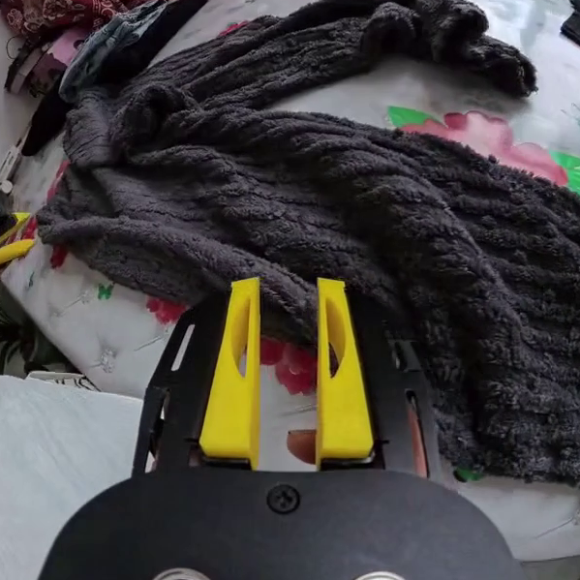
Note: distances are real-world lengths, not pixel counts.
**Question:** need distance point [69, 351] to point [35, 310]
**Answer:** approximately 190 mm

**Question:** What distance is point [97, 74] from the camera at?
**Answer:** approximately 404 mm

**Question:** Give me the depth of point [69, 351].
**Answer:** approximately 330 mm

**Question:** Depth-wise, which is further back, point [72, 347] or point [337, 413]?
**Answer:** point [72, 347]

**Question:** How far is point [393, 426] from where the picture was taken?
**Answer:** approximately 63 mm

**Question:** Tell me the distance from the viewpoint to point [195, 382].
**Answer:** approximately 74 mm

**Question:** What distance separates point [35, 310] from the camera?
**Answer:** approximately 398 mm

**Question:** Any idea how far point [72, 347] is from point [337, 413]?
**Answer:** approximately 436 mm

